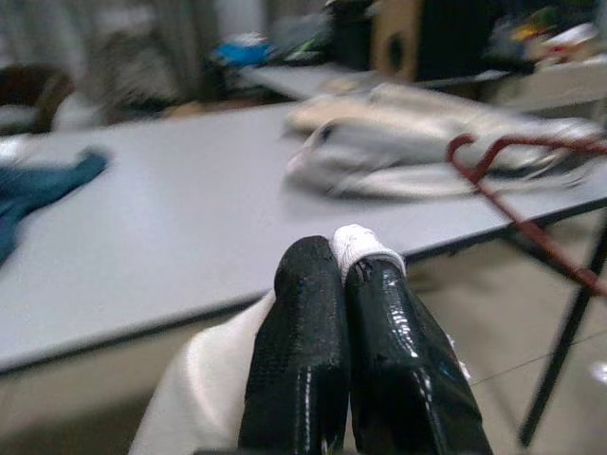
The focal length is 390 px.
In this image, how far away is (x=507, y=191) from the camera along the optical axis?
1.579ft

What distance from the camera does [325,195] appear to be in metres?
0.47

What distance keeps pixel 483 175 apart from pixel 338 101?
354 millimetres

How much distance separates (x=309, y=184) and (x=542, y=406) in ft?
2.33

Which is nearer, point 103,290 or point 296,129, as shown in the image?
point 103,290

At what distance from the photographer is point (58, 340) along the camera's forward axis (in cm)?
28.9

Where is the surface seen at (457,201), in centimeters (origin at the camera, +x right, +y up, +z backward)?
(18.0, 3.2, -45.9)

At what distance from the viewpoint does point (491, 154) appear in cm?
47.0

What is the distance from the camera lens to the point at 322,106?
721mm

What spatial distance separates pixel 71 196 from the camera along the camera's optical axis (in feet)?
1.68

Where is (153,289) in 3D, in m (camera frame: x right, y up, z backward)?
(-0.135, -0.054, -0.337)

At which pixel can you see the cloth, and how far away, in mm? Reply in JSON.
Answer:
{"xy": [359, 247], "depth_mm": 85}

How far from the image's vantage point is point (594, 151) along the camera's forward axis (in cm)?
47.6

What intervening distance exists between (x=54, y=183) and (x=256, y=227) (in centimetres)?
30.3

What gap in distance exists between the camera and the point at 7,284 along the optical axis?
1.143 ft

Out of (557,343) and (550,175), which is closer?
(550,175)

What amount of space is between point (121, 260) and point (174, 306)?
10.1 centimetres

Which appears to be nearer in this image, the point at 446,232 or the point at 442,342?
the point at 442,342
